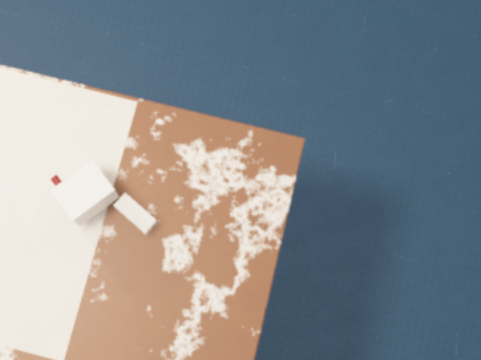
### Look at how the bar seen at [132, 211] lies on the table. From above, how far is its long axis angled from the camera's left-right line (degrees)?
41

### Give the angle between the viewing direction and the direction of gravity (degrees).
11

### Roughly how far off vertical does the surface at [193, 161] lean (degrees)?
90

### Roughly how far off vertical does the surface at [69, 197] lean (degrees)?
90

